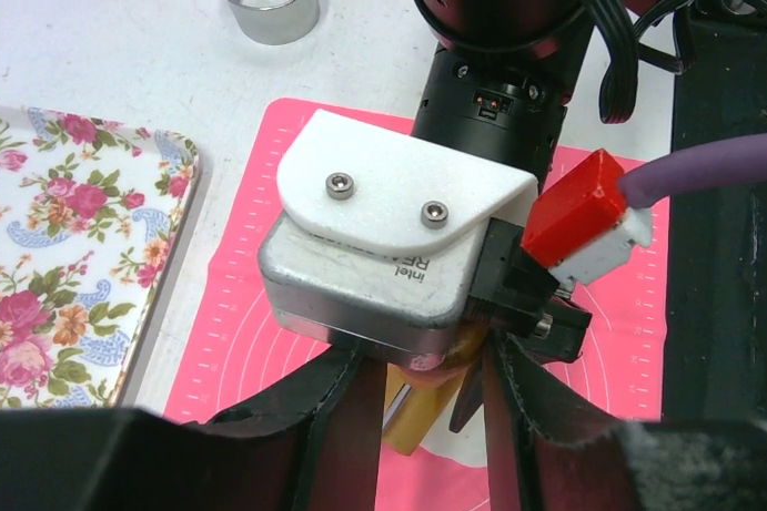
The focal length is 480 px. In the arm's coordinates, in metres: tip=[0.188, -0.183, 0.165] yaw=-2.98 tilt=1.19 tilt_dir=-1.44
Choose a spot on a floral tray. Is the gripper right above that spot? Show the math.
Floral tray: pixel (90, 177)
Where the gripper would land: (435, 326)
Offset right in the image ≈ -0.234 m
Offset up in the image ≈ 0.127 m
Image right, in the arm's axes = (cos(yaw), sin(yaw)) = (cos(-2.98), sin(-2.98)) = (-0.987, -0.161)
Image up, in the arm's axes = (-sin(yaw), cos(yaw)) = (0.161, -0.987)
Move = offset right × image right + offset up × image up = -0.234 × (-0.987, -0.161) + 0.127 × (0.161, -0.987) = (0.251, -0.088) m
Target = tip + move = (0.188, -0.183) + (0.251, -0.088) = (0.439, -0.271) m
Distance to move = √(0.251² + (-0.088)²) = 0.266 m
Lined up (within 0.02 m)? 0.266 ≥ 0.02, so no
